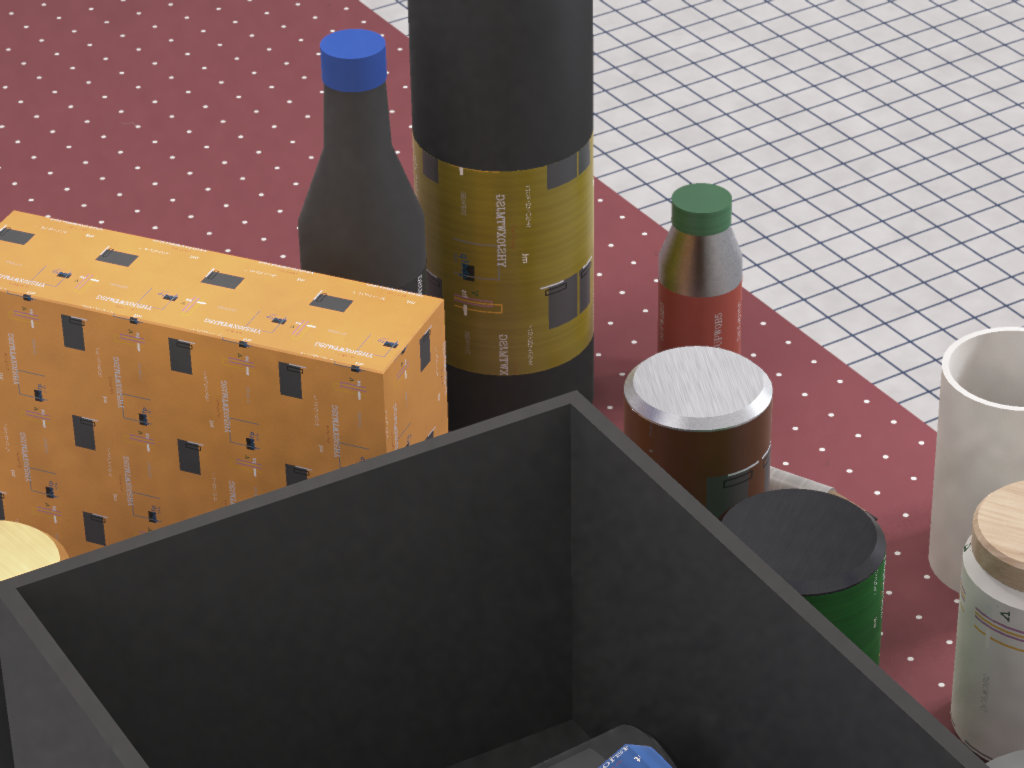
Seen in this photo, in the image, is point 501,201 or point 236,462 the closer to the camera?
point 236,462

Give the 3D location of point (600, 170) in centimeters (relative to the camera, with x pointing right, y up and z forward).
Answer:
(10.2, 24.6, 364.1)

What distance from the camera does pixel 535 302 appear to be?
1539 millimetres

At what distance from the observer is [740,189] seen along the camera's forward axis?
3.599 metres

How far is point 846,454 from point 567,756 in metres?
0.363

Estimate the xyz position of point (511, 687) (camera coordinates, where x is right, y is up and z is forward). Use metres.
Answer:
(0.000, -0.131, 1.364)

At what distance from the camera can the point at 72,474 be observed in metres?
1.439

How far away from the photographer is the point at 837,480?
1.548m

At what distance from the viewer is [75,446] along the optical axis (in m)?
1.429

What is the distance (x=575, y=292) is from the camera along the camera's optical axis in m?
1.552

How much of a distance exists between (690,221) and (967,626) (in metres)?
0.299

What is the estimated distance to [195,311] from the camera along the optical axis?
4.524ft

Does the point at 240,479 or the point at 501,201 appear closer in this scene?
the point at 240,479

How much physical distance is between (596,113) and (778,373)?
2.151 meters

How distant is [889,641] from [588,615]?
0.169m

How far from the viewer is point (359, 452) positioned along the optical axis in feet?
4.475

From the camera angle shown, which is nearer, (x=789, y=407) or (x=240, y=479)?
(x=240, y=479)
